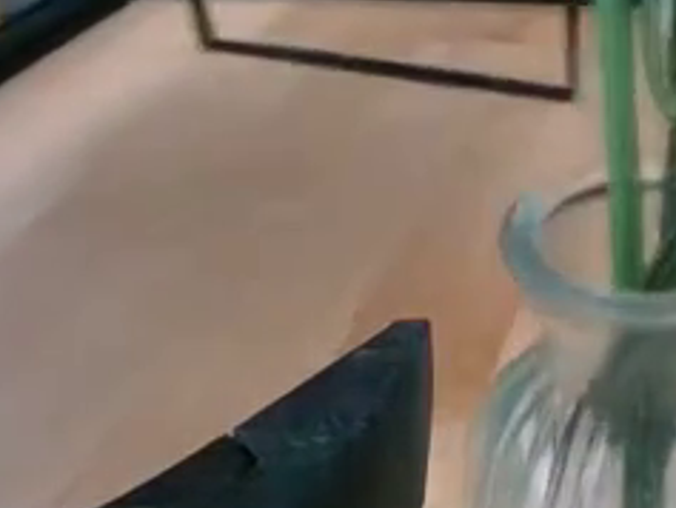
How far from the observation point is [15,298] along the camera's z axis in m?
0.33

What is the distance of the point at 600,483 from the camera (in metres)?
0.12

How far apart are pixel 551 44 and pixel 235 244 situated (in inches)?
7.75

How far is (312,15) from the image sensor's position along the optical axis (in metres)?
0.51

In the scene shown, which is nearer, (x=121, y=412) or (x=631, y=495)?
(x=631, y=495)

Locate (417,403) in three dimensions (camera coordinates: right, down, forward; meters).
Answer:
(0.008, 0.015, 0.094)

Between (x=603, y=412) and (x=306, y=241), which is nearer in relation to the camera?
(x=603, y=412)

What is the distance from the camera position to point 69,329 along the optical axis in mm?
310

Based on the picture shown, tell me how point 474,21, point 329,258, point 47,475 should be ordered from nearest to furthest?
point 47,475 < point 329,258 < point 474,21

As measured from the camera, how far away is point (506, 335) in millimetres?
271

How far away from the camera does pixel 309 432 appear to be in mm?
78

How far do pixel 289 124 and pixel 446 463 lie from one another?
212 mm

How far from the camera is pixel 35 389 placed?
289 millimetres

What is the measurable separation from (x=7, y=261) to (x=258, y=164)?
0.320ft

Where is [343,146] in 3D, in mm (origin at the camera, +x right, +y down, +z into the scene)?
(4, -44, 385)

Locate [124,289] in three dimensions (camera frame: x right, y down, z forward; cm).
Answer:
(-6.9, 1.1, 32.5)

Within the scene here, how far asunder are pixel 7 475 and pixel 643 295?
0.665ft

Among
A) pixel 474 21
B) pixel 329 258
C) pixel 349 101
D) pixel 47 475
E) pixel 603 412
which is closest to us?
pixel 603 412

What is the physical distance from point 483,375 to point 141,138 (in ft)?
0.72

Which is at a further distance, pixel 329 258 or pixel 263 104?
pixel 263 104

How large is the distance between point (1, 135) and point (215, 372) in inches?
8.42

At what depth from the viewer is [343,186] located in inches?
14.10

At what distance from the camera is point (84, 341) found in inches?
11.99
